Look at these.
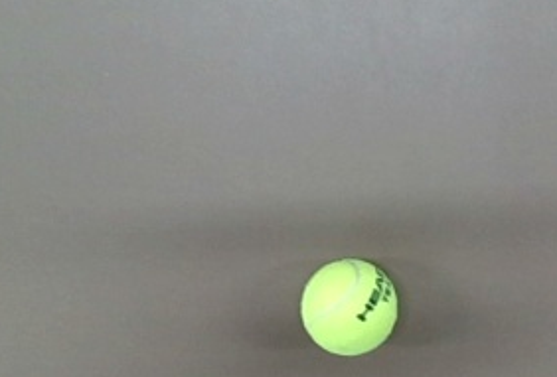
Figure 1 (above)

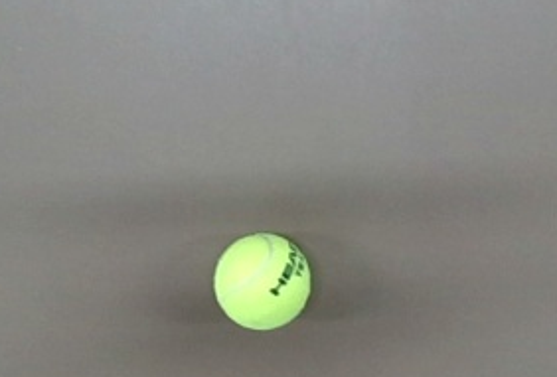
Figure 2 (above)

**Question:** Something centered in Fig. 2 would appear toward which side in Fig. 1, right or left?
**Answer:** right

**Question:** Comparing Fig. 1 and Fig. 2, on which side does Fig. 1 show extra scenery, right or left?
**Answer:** left

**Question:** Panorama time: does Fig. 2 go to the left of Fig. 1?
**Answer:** no

